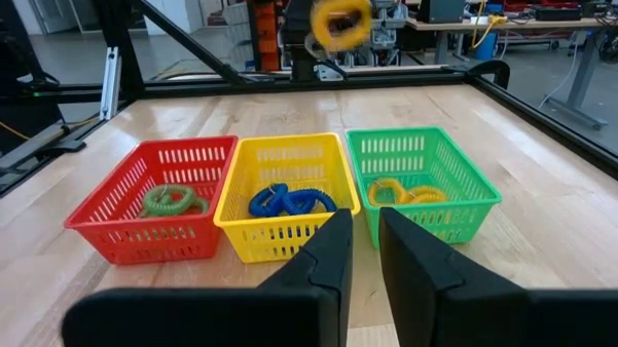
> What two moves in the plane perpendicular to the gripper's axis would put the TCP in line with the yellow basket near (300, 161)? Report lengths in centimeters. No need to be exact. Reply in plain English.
The in-plane displacement from the gripper axis to the yellow basket near (300, 161) amounts to 5 cm left and 7 cm down.
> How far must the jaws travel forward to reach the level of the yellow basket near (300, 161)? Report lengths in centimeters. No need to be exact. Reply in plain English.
The forward offset of the yellow basket near (300, 161) from the gripper's fingertips along the gripper's pointing direction is 26 cm.
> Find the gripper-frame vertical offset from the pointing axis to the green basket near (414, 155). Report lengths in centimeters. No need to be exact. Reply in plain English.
The up/down offset of the green basket near (414, 155) from the tool axis, in the gripper frame, is 7 cm down.
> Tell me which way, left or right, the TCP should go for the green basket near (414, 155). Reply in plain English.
To grasp the green basket near (414, 155), the jaws have to slide right.
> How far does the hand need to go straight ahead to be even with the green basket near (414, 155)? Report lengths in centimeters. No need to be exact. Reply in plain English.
The remaining forward travel before the fingers are even with the green basket near (414, 155) is 27 cm.
